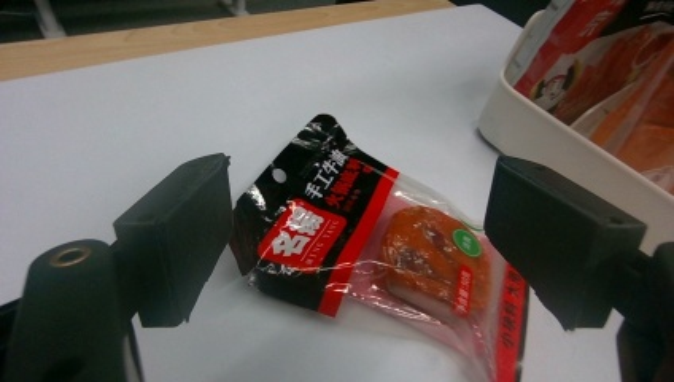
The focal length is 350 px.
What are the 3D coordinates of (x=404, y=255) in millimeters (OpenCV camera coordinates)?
(33, 31, 169)

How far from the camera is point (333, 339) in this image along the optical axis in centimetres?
15.4

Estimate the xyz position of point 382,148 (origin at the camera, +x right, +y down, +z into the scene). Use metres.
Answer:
(0.032, -0.030, 0.247)

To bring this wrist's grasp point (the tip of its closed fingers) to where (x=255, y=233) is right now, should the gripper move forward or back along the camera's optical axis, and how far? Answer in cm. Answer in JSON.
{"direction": "forward", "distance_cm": 5.6}

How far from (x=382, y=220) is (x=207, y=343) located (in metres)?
0.101

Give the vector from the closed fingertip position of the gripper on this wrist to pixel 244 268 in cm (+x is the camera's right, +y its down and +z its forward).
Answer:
(-4.5, 3.8, 4.1)

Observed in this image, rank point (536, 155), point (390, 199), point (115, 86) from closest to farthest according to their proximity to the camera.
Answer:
point (390, 199)
point (115, 86)
point (536, 155)

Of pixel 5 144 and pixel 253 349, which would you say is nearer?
pixel 253 349

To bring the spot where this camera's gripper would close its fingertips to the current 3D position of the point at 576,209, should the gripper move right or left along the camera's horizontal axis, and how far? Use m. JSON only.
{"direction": "right", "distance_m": 0.047}

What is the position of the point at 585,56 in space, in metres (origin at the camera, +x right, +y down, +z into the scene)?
(0.168, -0.091, 0.231)

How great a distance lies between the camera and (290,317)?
0.156m

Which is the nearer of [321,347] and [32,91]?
[321,347]

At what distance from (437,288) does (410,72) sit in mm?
237

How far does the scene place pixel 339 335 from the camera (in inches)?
6.15

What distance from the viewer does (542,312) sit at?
18.8 centimetres

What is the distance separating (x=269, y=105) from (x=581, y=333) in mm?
237

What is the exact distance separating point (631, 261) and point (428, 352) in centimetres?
11.0

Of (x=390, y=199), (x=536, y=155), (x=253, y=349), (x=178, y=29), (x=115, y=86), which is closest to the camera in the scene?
(x=253, y=349)

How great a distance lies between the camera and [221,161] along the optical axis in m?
0.095

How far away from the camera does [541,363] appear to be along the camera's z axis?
169 millimetres

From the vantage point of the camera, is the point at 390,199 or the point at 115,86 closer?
the point at 390,199

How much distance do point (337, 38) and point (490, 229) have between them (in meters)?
0.294

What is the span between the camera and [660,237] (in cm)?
20.7

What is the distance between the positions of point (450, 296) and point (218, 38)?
0.291 meters

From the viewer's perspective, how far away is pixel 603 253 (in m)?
0.070

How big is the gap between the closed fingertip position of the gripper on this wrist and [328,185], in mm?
95

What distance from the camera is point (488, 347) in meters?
0.150
